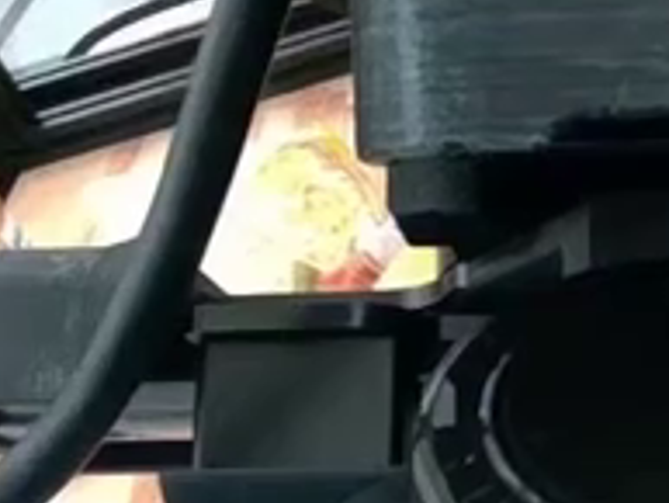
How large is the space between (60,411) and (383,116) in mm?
51

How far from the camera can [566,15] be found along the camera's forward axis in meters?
0.072

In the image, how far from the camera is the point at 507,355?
0.091 m

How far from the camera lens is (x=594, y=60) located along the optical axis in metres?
0.072

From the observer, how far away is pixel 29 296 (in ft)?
0.434

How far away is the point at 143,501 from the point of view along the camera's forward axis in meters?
0.397

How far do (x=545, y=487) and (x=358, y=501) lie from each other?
0.023 m

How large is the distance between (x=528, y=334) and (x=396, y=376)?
0.037 meters

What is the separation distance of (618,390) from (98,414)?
0.171 feet

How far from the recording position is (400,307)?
0.431 ft

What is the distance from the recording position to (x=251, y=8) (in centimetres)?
11.1

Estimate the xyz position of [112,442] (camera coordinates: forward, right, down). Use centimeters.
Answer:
(16.4, -2.9, 2.7)

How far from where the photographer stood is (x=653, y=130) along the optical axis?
75mm

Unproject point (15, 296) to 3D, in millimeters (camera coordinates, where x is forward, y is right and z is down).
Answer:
(132, -33, 5)

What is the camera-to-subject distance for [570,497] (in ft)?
0.250

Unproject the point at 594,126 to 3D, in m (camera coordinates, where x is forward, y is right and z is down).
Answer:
(0.074, 0.017, -0.008)
